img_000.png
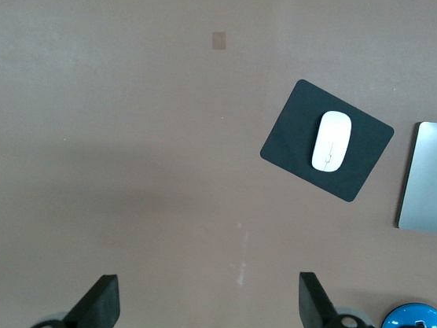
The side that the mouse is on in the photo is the right.
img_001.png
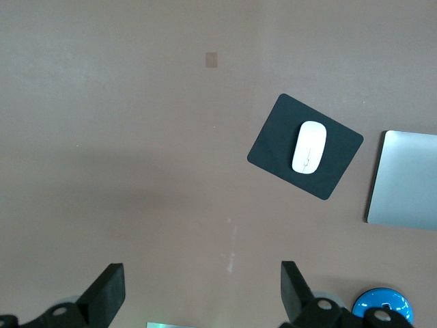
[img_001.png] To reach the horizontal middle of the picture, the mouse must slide left.
